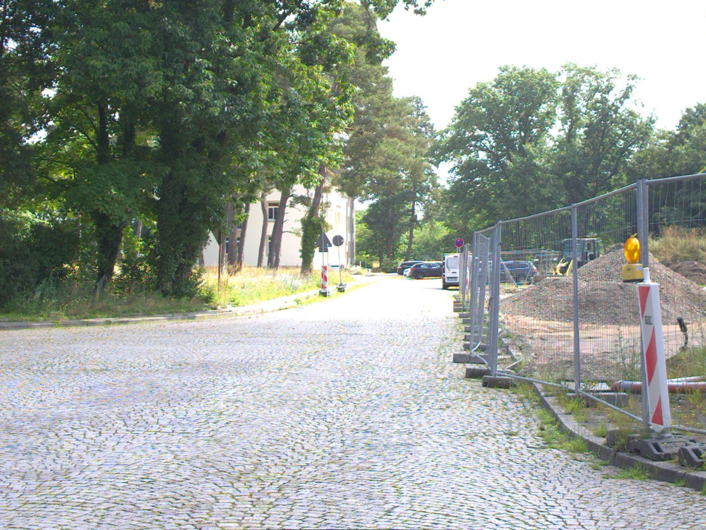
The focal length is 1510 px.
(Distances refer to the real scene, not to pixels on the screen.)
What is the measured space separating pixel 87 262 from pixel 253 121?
22.3 ft

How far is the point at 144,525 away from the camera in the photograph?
350 inches

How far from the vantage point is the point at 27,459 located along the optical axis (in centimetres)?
1209

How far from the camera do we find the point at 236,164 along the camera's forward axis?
1898 inches

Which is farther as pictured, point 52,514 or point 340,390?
point 340,390

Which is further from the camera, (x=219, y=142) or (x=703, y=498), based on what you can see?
(x=219, y=142)

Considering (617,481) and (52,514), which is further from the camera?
(617,481)

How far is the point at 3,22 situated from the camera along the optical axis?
4379cm

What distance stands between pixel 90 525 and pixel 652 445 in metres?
4.41

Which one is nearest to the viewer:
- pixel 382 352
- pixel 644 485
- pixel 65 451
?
pixel 644 485

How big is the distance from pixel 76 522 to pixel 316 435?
4910mm

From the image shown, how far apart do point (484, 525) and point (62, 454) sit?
469cm

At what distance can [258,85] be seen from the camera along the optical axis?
147 ft

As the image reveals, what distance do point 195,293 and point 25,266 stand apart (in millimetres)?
6427

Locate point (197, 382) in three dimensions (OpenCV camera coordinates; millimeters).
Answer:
(-1945, 1451, 18848)

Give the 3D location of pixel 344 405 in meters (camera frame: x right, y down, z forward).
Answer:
(-0.09, 1.51, 16.41)

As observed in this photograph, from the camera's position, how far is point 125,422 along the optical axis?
47.2 ft

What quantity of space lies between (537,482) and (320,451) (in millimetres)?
2386

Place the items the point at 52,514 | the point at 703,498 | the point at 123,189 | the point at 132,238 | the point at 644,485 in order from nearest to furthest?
1. the point at 52,514
2. the point at 703,498
3. the point at 644,485
4. the point at 123,189
5. the point at 132,238

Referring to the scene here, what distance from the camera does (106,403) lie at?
16171mm

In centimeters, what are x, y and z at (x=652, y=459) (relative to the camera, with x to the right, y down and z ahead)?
(214, 137, 1080)

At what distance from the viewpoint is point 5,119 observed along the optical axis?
4235 centimetres

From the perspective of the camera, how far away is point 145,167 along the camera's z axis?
4440cm
